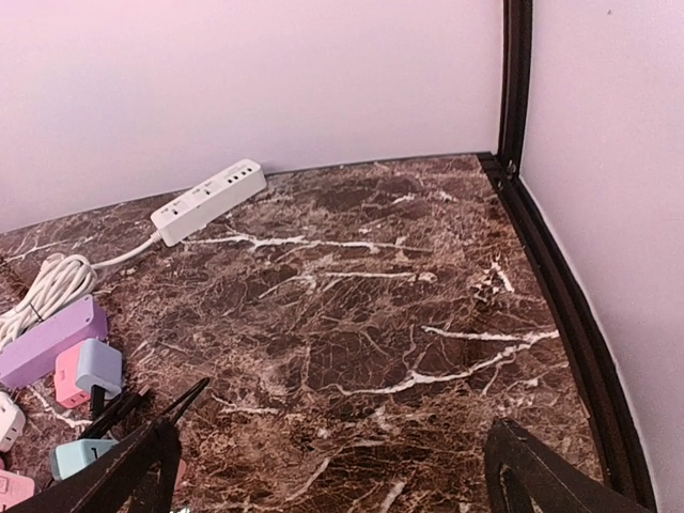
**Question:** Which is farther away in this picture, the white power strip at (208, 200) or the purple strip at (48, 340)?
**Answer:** white power strip

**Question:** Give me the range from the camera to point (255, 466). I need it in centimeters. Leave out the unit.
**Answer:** 22.8

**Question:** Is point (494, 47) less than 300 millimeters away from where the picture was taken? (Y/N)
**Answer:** N

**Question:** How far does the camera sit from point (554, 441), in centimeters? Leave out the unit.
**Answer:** 20.0

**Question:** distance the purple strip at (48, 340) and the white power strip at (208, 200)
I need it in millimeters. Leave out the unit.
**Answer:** 257

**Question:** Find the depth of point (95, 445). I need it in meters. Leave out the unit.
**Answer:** 0.188

